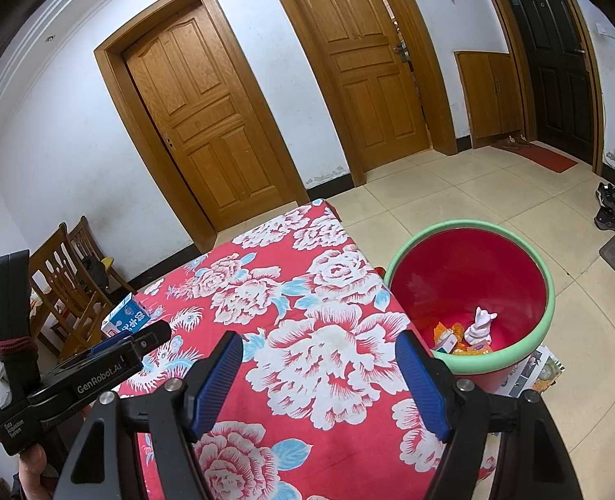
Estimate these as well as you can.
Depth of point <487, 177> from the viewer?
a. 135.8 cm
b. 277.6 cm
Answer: a
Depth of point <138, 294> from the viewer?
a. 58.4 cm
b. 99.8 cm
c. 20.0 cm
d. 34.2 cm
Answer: a
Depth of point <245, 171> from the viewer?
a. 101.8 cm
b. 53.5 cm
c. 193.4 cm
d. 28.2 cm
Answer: c
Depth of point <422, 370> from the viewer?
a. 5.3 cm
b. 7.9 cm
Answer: b
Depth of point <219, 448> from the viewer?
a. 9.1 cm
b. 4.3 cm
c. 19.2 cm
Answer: c
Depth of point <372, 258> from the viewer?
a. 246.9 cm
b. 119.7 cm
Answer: b
